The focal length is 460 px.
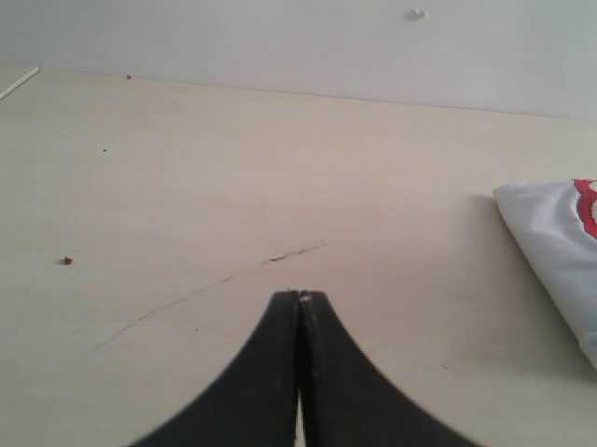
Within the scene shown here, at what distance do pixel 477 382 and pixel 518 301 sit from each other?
9.4 centimetres

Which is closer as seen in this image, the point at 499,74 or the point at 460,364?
the point at 460,364

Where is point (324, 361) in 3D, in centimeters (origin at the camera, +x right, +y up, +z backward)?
(0.5, -2.8, -8.2)

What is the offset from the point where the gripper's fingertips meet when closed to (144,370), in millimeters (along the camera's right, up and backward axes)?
(-98, -74, -173)

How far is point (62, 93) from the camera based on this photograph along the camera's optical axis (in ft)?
1.998

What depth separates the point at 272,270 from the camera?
37.2 cm

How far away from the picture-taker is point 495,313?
1.166 feet

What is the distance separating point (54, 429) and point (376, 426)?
263mm

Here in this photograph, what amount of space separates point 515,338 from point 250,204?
0.818ft

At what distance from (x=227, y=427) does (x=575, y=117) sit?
760 millimetres

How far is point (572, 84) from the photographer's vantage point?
650mm

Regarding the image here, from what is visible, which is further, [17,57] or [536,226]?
[17,57]

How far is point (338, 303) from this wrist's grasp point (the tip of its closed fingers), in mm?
237

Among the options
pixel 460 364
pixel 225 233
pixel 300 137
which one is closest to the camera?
pixel 460 364

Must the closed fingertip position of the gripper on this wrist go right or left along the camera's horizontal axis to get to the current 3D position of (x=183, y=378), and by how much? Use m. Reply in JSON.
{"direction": "left", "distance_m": 0.073}

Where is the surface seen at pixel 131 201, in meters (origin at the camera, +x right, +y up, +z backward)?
(-0.155, 0.001, -0.432)

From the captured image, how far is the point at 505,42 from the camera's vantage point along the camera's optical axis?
621 millimetres

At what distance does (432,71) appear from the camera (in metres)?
0.651

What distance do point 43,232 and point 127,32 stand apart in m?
0.352

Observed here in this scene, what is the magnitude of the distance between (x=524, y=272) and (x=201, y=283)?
27.1 cm

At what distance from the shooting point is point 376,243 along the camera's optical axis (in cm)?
41.1

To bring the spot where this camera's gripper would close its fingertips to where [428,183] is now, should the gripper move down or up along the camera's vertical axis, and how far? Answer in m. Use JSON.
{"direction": "up", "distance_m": 0.053}

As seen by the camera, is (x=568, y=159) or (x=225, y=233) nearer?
(x=225, y=233)

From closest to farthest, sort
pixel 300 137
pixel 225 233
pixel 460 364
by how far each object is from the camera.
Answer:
pixel 460 364, pixel 225 233, pixel 300 137

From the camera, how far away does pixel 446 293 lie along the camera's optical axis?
1.207 ft

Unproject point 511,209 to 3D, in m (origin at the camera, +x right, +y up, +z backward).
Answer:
(0.208, -0.007, -0.449)

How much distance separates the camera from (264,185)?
472 mm
